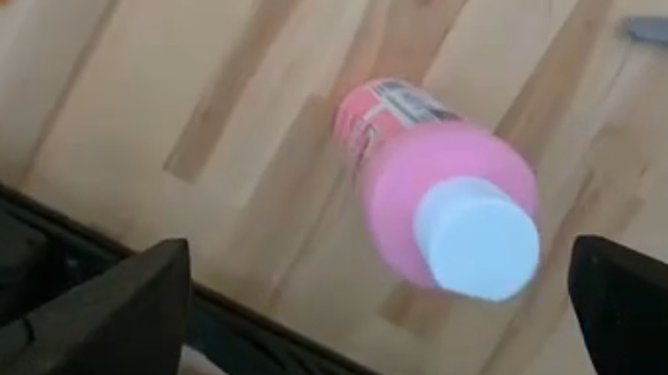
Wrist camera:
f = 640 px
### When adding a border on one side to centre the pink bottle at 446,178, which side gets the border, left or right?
Right.

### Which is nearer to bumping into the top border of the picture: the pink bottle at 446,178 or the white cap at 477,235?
The pink bottle.

